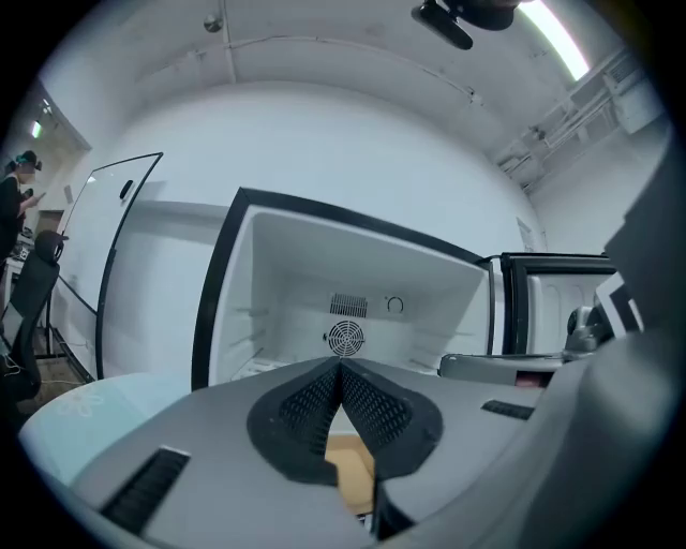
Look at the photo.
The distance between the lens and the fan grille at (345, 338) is 13.7 inches.
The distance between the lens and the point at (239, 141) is 27.5 inches.
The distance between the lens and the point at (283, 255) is 9.9 inches.
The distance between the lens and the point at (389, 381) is 2.8 inches.
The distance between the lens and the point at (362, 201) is 28.5 inches.
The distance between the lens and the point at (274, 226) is 6.8 inches.
